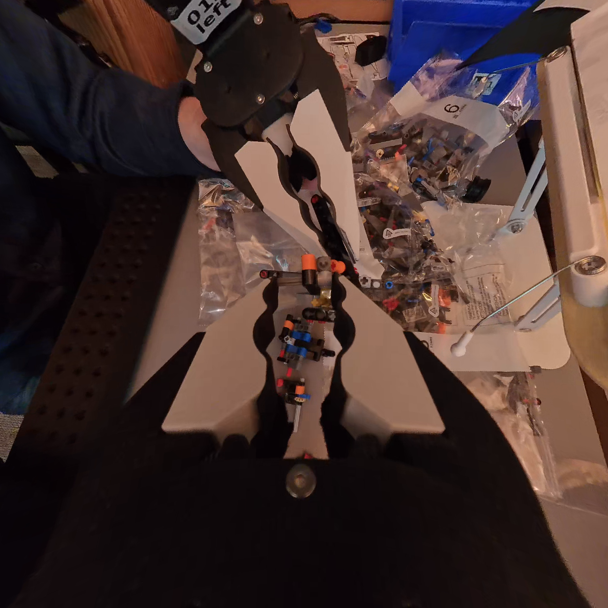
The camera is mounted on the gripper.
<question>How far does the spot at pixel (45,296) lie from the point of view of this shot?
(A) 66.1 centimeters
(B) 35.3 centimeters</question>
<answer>(B) 35.3 centimeters</answer>
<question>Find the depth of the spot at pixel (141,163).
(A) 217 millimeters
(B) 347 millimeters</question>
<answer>(B) 347 millimeters</answer>
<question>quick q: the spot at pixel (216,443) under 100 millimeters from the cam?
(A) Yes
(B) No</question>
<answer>(A) Yes</answer>
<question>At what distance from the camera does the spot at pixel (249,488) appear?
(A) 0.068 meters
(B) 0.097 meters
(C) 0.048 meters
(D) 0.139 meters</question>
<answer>(C) 0.048 meters</answer>
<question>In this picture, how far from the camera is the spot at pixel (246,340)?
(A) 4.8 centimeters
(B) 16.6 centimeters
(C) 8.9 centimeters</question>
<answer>(C) 8.9 centimeters</answer>
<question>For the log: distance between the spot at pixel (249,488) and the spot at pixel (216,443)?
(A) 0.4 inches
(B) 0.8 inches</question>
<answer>(B) 0.8 inches</answer>
